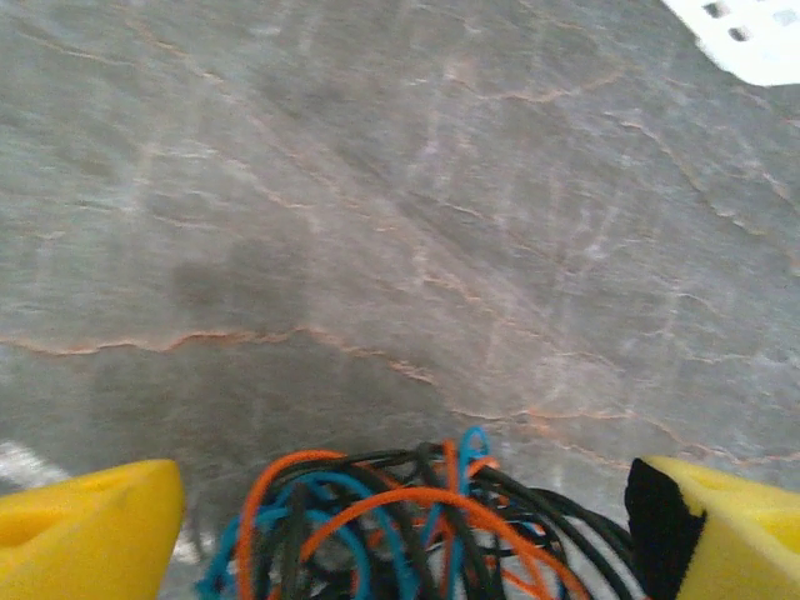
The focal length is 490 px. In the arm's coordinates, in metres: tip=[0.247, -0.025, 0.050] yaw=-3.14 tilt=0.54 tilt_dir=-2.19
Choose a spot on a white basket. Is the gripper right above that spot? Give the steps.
White basket: pixel (748, 36)
Spot straight below the gripper: (351, 427)
Gap right in the image ≈ 0.125 m
Gap up in the image ≈ 0.114 m
Image right, in the arm's axes = (cos(yaw), sin(yaw)) = (cos(-3.14), sin(-3.14)) = (-1.000, -0.002)
Image up, in the arm's axes = (-sin(yaw), cos(yaw)) = (0.002, -1.000)
Move = gap right · image right + gap up · image up = 0.125 · (-1.000, -0.002) + 0.114 · (0.002, -1.000) = (-0.125, -0.114) m
Goal = tip + move = (0.247, -0.025) + (-0.125, -0.114) = (0.122, -0.139) m
Length of the move = √((-0.125)² + (-0.114)²) = 0.169 m
Lined up (within 0.02 m)? 0.169 ≥ 0.02, so no
